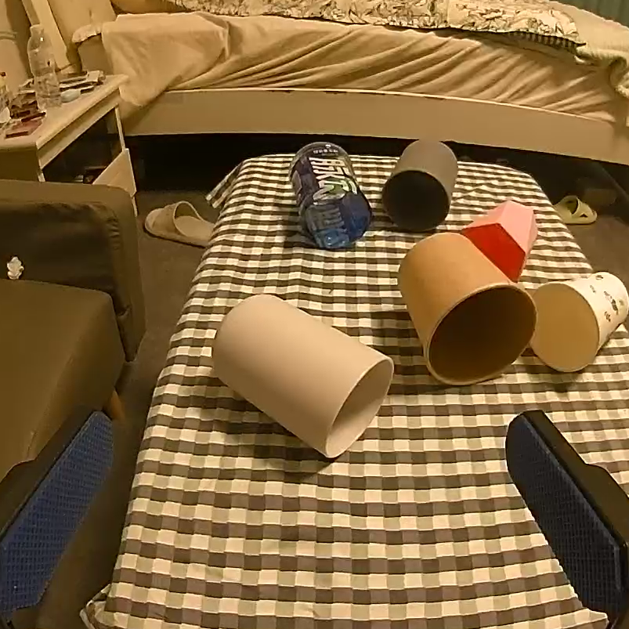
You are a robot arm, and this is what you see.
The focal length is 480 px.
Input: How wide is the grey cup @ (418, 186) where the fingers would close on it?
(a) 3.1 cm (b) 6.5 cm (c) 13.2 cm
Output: b
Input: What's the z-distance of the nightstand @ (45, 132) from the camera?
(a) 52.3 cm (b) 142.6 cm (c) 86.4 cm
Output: c
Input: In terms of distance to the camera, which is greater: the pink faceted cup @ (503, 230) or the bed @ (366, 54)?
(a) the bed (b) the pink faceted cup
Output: a
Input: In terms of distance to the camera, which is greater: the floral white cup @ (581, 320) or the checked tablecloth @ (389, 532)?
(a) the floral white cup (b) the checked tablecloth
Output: a
